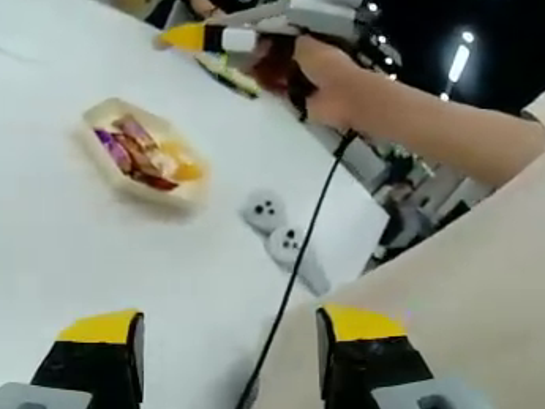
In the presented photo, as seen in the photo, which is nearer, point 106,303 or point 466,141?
point 106,303

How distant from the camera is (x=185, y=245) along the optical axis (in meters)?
0.399

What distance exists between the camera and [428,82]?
473.4cm

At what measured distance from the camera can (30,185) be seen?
0.270m

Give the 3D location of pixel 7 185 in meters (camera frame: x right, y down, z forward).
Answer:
(-0.249, -0.009, 0.245)

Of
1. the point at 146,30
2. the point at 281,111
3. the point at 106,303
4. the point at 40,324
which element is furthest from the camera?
the point at 281,111

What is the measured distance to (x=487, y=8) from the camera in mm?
2656

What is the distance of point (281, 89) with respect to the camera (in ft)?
1.162

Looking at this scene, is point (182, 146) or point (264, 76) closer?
point (264, 76)

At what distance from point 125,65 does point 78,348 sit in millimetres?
744

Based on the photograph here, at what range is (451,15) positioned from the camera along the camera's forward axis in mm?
3289

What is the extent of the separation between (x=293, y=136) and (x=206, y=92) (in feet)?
1.687

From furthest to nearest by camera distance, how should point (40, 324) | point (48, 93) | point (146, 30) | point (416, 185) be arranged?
point (416, 185)
point (146, 30)
point (48, 93)
point (40, 324)

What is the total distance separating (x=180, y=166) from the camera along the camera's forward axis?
0.488m

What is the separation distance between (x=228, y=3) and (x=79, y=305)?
1.429m

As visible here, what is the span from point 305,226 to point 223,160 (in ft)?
0.750

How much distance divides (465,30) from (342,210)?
12.422ft

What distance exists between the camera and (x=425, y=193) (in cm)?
472.6

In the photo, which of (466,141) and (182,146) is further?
(182,146)

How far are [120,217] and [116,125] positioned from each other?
17.5 cm

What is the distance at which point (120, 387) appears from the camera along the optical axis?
0.068 m

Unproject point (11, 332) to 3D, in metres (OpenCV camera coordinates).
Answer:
(-0.177, 0.101, 0.173)

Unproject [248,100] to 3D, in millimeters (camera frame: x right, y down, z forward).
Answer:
(-92, -420, 1308)
